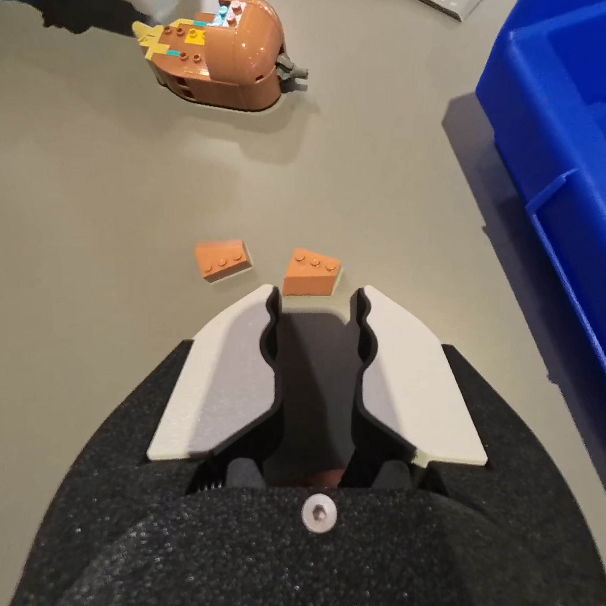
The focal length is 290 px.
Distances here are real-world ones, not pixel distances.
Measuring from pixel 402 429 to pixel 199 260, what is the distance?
0.413 ft

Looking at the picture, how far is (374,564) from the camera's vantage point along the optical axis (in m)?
0.043

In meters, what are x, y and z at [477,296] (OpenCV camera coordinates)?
(0.087, -0.004, 0.140)

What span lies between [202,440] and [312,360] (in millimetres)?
84

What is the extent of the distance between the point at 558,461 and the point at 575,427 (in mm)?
17

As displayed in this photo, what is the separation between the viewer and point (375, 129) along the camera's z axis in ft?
0.547

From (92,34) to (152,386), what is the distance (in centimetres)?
26.1

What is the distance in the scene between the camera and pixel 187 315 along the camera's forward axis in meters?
0.159

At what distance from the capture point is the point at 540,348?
131 mm

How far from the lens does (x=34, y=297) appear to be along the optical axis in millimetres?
173

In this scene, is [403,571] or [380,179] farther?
[380,179]

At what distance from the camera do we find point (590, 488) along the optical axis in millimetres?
117

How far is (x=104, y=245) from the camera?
0.174m

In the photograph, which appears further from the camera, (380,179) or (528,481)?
(380,179)

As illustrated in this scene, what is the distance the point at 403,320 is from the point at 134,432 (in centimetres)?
8.4

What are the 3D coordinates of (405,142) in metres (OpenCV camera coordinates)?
(0.058, -0.090, 0.162)

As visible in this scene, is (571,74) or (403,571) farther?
(571,74)

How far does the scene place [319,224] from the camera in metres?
0.159

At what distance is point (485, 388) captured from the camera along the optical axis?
76mm

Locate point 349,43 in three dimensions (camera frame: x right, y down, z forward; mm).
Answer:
(29, -159, 181)

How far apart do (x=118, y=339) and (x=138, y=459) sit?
117 mm
